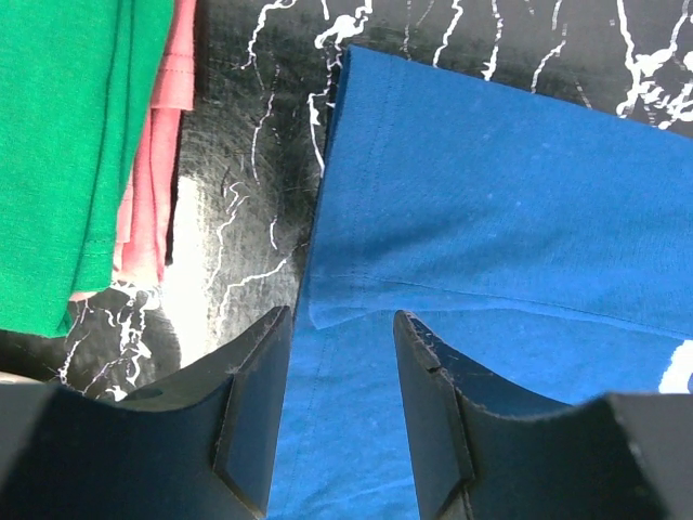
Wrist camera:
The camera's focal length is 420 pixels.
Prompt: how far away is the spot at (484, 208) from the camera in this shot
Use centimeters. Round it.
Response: 23 centimeters or so.

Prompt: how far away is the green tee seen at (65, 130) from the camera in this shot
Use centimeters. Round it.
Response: 14 centimeters or so.

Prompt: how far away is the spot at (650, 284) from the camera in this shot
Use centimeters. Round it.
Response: 26 centimeters or so.

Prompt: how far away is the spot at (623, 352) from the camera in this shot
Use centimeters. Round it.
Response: 28 centimeters or so.

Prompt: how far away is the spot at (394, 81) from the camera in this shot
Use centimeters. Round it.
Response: 19 centimeters or so.

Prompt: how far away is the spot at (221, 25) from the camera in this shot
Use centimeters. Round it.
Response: 18 centimeters or so.

